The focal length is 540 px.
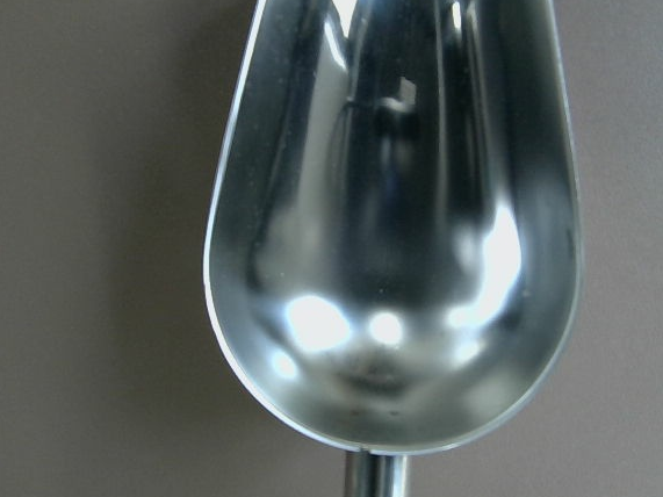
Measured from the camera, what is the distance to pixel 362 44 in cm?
14.7

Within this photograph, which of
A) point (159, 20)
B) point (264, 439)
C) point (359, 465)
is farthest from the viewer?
point (264, 439)

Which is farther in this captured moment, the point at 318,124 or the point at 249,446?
the point at 249,446

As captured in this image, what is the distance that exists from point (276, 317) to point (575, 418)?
0.390 ft

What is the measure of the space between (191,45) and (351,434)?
0.415ft

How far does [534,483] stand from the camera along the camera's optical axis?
197 mm

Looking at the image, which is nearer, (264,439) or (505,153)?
(505,153)

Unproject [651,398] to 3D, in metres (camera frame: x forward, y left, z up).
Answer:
(0.188, -0.112, -0.053)

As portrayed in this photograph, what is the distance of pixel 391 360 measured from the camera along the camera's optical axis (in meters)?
0.143

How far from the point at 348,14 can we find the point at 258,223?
62mm

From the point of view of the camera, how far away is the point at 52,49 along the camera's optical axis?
0.172m

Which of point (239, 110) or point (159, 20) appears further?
point (159, 20)

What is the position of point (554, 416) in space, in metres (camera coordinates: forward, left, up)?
(0.191, -0.079, -0.060)

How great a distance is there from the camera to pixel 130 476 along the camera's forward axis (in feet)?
0.662

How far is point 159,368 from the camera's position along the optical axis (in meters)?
0.193

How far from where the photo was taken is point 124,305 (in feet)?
0.619

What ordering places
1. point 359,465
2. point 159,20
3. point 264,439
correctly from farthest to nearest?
1. point 264,439
2. point 159,20
3. point 359,465

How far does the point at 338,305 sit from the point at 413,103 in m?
0.060

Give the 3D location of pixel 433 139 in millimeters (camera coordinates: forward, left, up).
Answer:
(149, -28, 30)

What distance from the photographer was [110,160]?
0.178 metres

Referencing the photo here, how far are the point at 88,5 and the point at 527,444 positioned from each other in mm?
210

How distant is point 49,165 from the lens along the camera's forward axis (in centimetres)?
17.9

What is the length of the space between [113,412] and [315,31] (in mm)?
150
